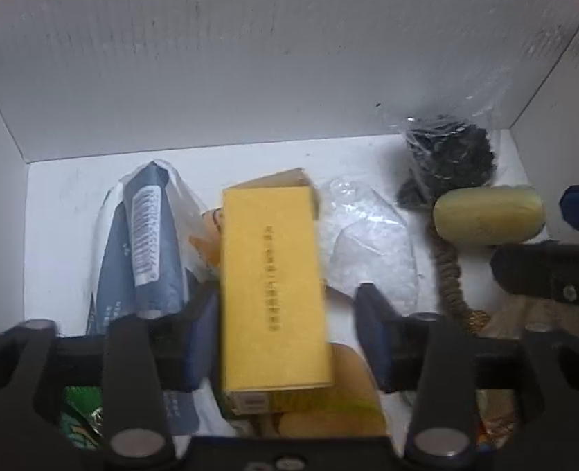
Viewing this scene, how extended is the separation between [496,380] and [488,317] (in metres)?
0.138

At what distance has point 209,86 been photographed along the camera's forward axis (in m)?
0.213

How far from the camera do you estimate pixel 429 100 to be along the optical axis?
0.246 m

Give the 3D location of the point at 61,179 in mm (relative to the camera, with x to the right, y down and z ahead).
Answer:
(-111, -25, 234)

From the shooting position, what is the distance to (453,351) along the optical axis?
90 mm

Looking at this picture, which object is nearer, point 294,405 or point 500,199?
point 294,405

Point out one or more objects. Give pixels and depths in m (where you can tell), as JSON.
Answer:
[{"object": "brown coiled band", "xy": [452, 277]}, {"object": "white cardboard box", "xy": [275, 62], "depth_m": 0.207}, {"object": "yellow carton", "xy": [273, 284], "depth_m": 0.145}, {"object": "blue-grey pouch", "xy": [144, 249], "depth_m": 0.162}]

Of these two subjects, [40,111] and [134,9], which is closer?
[134,9]

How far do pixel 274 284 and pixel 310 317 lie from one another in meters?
0.014

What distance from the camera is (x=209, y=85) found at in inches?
8.34

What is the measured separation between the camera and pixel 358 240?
0.209 metres

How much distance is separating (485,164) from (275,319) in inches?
5.91

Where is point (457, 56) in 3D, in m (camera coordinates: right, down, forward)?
(0.078, -0.081, 0.219)

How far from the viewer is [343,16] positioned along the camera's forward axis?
0.190m

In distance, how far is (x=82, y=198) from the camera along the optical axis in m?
0.232

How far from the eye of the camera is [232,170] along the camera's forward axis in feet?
0.814

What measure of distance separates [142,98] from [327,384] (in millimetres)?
146

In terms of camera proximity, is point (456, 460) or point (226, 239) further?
point (226, 239)
